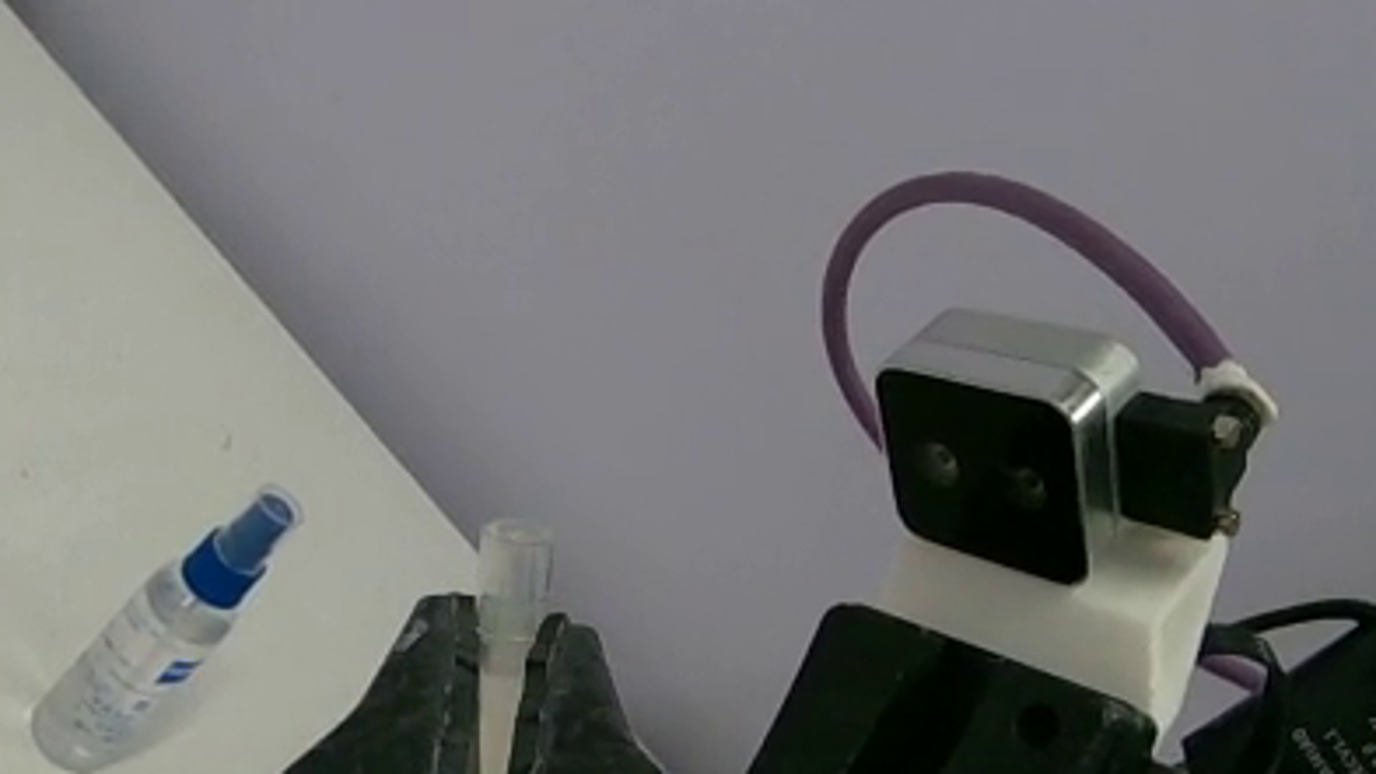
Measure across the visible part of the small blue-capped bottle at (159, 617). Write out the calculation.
True size ≈ 3.1 cm
Edges: (133, 595), (204, 657)
Apparent size = √((204 − 133)² + (657 − 595)²) = 94 px
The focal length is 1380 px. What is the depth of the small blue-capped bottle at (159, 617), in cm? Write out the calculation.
Distance = focal length × true size / apparent size = 1380 × 3.1 / 94 = 45.5 cm
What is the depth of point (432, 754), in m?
0.10
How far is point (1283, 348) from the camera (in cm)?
65.0
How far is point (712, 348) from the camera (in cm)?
75.1
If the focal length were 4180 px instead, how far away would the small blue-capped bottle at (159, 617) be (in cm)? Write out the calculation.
Distance = focal length × true size / apparent size = 4180 × 3.1 / 94 = 137.9 cm
